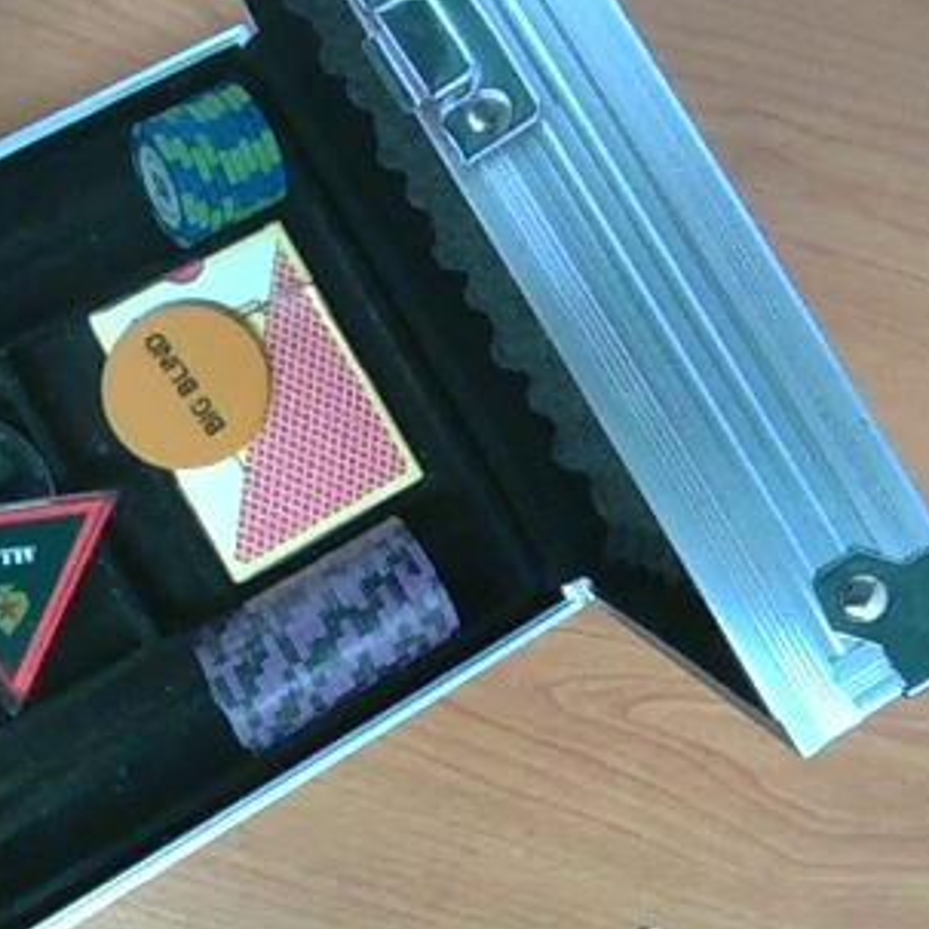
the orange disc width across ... 2 in
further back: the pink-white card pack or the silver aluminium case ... the pink-white card pack
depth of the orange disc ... 14 in
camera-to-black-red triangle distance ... 14 in
